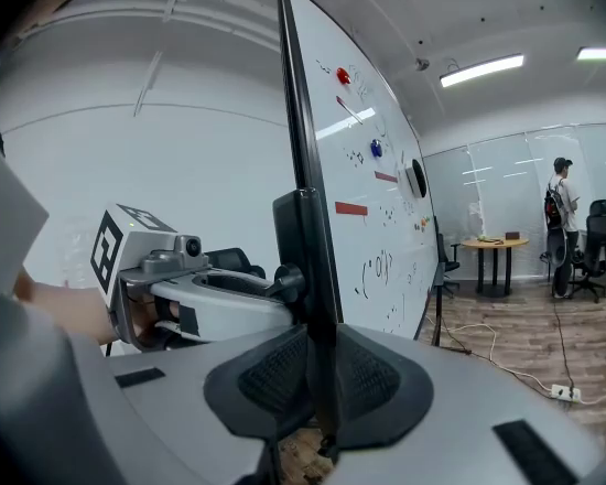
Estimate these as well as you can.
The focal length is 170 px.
What's the camera depth reading for the point at <317, 395>, in cm? Just the number. 9.9
I'd like to know how much farther the point at <246, 247> is than the point at <323, 367> from where the camera is. Report lengths in cm. Just the number. 105.5
Could you work out the distance between the point at <188, 135> and the point at <246, 247>, in cm? Just the number. 91.0
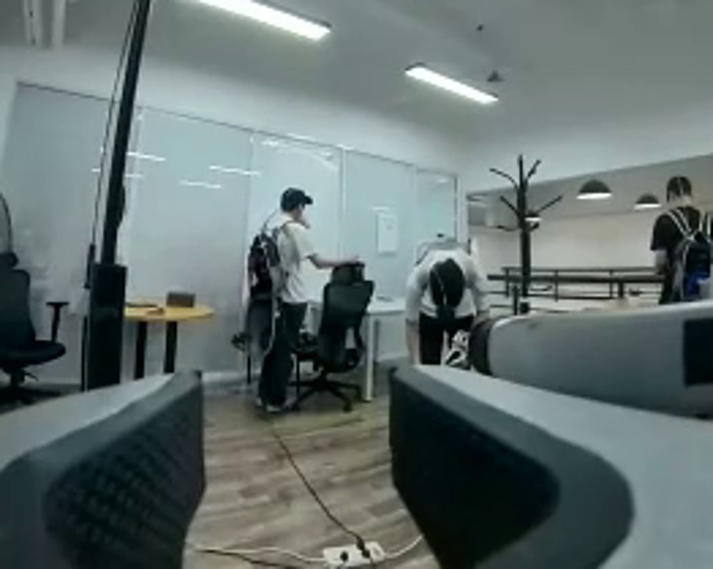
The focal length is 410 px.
What's the camera depth reading for the point at <268, 148>, in cm? Just the number. 390.7
I'd like to know how much farther the whiteboard at pixel <189, 194> is than the point at <25, 17> from where the camera is. Report lengths in cm. Just the number. 142.8
Could you work out the distance between the point at <205, 543> and the whiteboard at pixel <189, 194>, in cm? Just the number. 281.4
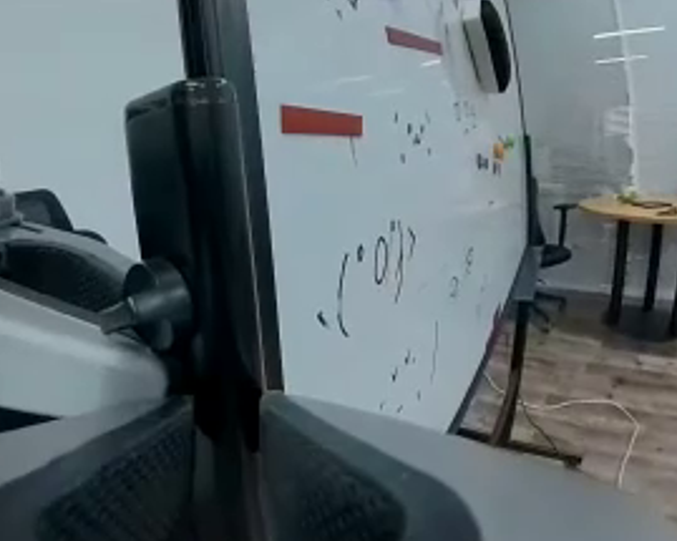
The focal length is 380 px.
What's the camera depth reading for the point at <552, 147>, in cm? Just the number. 293.5
I'd like to know how much farther the point at <6, 91> is than the point at <64, 290> from where the camera is. Report lengths in cm. Just the number. 57.2
Could you work out the distance between the point at <101, 26> and the point at <567, 318>, in cm? Just the number. 314.7
